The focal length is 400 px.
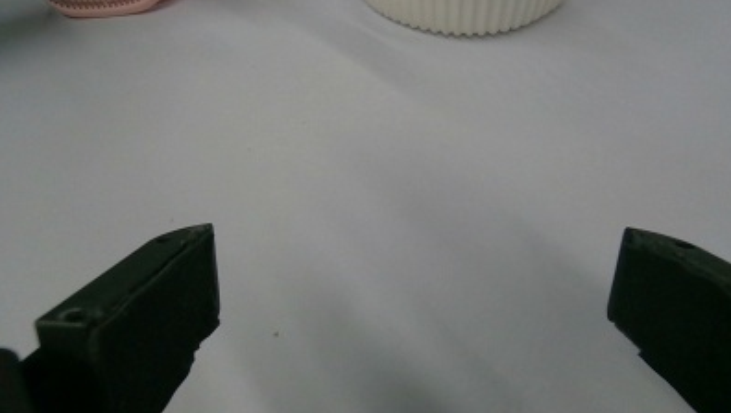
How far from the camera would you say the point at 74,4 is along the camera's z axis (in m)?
0.324

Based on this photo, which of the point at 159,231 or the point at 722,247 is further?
the point at 159,231

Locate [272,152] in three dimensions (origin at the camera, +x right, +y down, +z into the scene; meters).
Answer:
(-0.047, -0.028, 0.205)

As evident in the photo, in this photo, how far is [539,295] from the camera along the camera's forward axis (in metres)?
0.144

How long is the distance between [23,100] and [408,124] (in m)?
0.254

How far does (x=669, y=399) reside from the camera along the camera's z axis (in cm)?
12.0

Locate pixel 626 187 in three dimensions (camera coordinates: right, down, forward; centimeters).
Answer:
(11.0, -0.8, 16.6)

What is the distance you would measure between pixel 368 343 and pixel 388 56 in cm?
16.9

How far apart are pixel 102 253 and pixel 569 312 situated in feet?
0.642

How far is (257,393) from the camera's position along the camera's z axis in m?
0.137

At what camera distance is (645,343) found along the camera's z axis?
8.0cm

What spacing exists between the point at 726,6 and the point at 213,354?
0.325 meters

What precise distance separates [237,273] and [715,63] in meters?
0.256

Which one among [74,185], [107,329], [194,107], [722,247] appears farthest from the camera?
[194,107]

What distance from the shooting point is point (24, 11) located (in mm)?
342

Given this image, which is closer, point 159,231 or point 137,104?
point 159,231

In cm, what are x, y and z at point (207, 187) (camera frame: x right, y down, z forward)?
(-7.7, -0.9, 19.7)

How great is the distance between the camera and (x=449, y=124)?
0.656 feet

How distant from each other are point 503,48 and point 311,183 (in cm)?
13.8

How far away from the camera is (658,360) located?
7.7cm

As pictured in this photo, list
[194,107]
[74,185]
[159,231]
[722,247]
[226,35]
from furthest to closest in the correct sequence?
[226,35] → [194,107] → [74,185] → [159,231] → [722,247]

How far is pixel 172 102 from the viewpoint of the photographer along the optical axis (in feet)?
0.791

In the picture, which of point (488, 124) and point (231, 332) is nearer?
point (231, 332)
